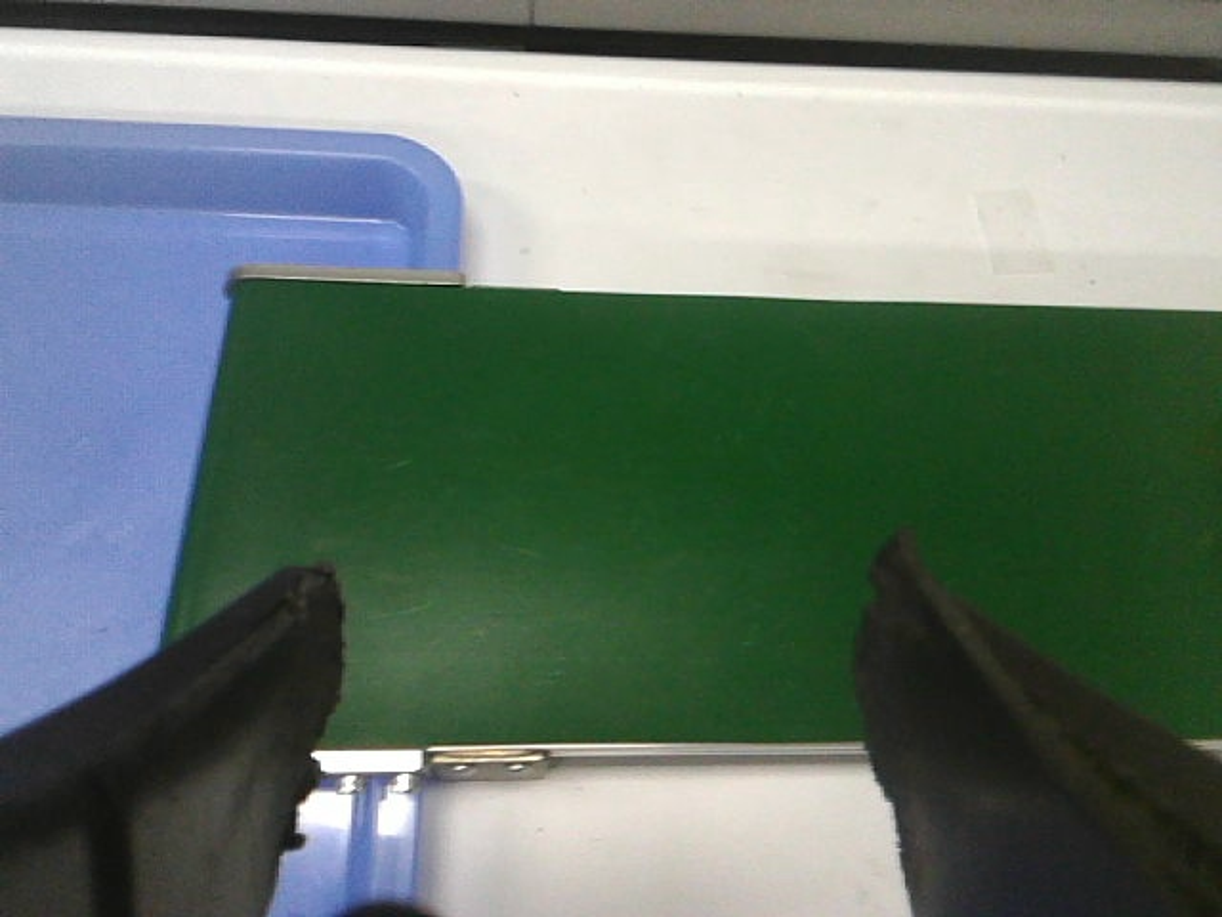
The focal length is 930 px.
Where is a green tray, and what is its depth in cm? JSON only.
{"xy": [600, 514], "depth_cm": 29.3}
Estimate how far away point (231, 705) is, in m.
0.088
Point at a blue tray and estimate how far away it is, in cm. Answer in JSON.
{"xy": [128, 220], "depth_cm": 39.5}
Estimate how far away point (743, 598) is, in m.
0.286
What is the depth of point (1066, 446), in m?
0.316
